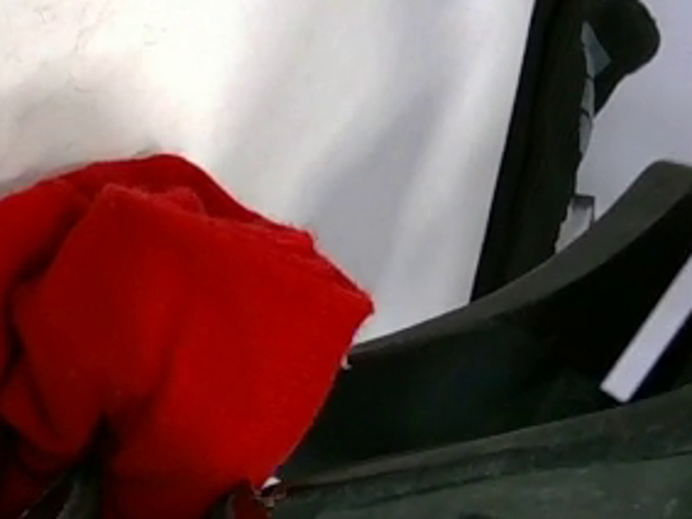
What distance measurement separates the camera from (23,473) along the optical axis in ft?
0.420

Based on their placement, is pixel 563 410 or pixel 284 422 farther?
pixel 563 410

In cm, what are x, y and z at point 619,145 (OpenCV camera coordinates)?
(15.8, -6.5, 60.5)

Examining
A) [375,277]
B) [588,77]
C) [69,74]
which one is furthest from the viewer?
[588,77]

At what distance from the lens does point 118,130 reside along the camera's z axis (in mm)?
157

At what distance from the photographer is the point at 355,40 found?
0.248 m

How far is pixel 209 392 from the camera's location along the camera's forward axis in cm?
12.4

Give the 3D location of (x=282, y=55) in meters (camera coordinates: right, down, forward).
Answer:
(-0.014, -0.043, 0.210)

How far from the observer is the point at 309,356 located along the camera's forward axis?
0.131 metres

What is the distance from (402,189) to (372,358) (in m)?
0.108

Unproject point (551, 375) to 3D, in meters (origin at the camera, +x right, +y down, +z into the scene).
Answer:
(0.043, 0.025, 0.214)

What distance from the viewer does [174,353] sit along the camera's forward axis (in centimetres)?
12.2

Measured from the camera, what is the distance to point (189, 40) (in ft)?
0.572

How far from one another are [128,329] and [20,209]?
2.5 cm

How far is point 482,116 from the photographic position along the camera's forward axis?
37.4 cm

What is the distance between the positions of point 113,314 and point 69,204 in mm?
25

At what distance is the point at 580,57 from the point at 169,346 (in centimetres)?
34.7

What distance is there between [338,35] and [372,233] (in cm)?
6.3

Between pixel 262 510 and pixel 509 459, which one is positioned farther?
pixel 509 459

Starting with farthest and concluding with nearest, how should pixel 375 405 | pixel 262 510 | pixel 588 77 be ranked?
pixel 588 77, pixel 375 405, pixel 262 510

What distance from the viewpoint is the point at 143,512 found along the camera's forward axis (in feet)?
0.377

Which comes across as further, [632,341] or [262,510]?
[632,341]
